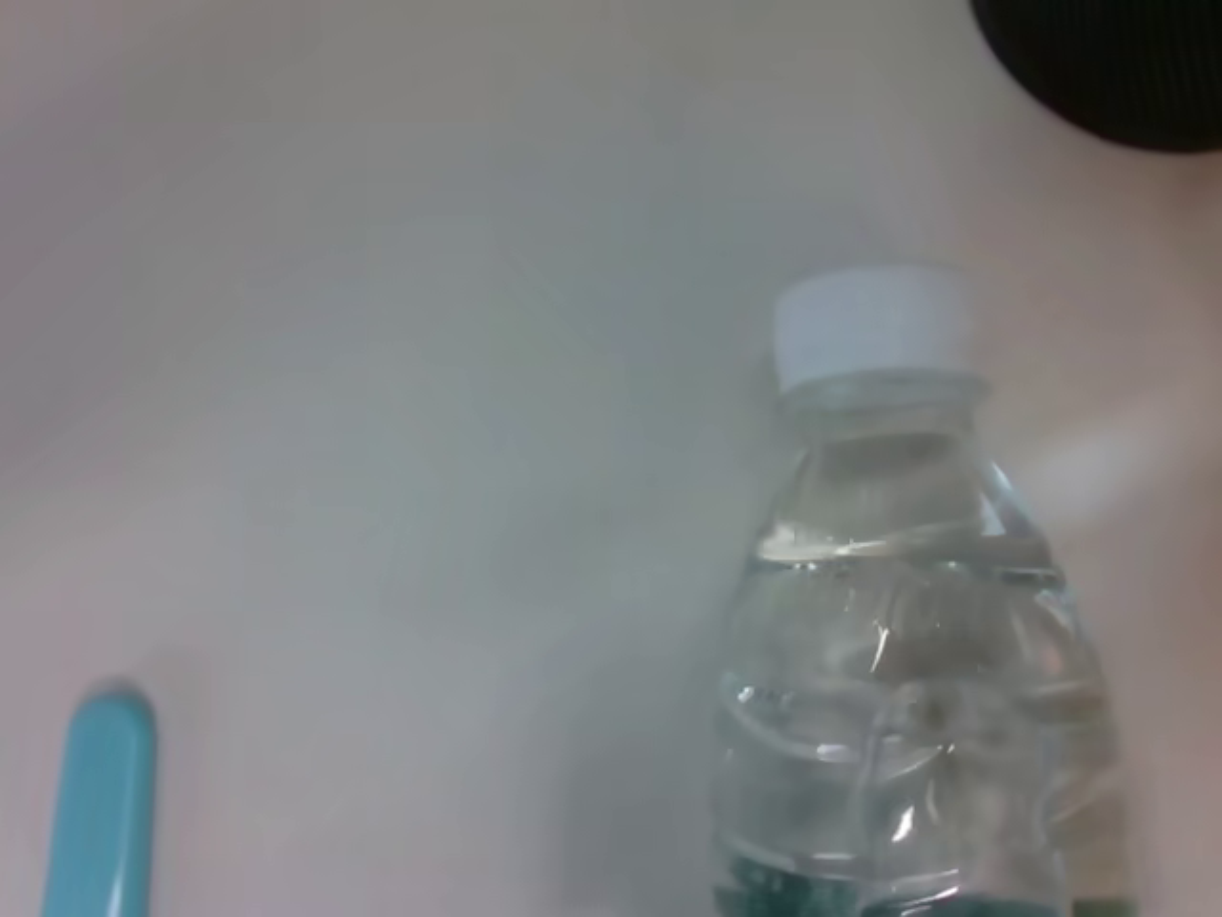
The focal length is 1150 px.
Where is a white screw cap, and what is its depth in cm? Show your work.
Pixel: (902, 316)
Edge pixels: (776, 335), (970, 313)
Apparent size = √((970 - 776)² + (335 - 313)²) = 195 px
Real size ≈ 3.5 cm
Distance from the camera = focal length × real size / apparent size = 1150 × 3.5 / 195 = 20.6 cm
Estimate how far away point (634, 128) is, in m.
0.22
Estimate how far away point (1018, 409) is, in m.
0.21
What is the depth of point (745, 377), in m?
0.21
